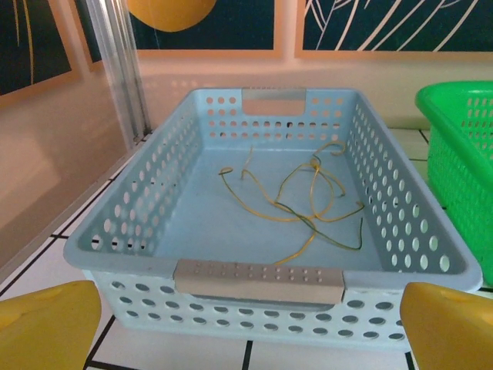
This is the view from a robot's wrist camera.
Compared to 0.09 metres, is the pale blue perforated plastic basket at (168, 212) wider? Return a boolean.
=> True
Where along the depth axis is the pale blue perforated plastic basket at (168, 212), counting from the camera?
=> 29.1 centimetres
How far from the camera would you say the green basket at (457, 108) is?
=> 32.9 centimetres
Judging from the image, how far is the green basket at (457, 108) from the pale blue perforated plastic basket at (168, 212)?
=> 32.7 centimetres
